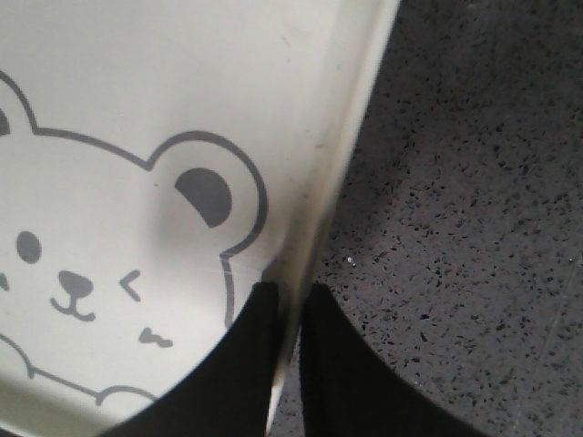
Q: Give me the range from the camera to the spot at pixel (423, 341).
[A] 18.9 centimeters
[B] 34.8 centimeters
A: [A]
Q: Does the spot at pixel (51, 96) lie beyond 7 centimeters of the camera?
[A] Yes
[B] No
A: [A]
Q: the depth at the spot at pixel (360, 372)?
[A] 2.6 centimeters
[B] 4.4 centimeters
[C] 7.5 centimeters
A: [C]
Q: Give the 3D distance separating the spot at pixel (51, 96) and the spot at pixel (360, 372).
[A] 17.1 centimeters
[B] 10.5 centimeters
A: [B]
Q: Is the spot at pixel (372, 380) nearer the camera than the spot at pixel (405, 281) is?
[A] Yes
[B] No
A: [A]
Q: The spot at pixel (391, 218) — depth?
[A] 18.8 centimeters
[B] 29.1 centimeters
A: [A]
